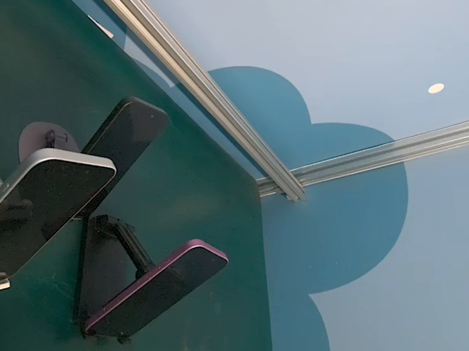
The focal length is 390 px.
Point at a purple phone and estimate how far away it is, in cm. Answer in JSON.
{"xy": [196, 262], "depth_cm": 36.0}
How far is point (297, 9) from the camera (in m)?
0.541
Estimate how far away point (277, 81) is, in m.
0.663
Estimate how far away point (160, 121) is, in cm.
38.4
